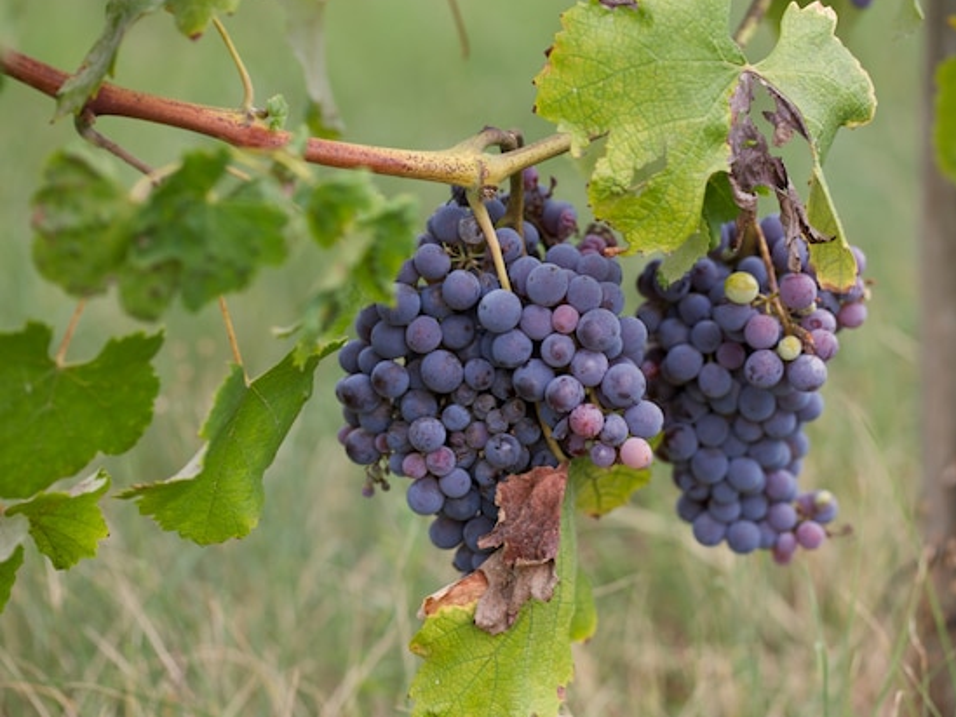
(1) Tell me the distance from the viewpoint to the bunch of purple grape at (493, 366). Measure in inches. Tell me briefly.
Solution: 24.4 inches.
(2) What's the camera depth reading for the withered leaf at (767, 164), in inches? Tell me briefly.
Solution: 24.2 inches from the camera.
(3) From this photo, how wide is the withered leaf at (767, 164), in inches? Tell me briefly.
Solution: About 1.1 inches.
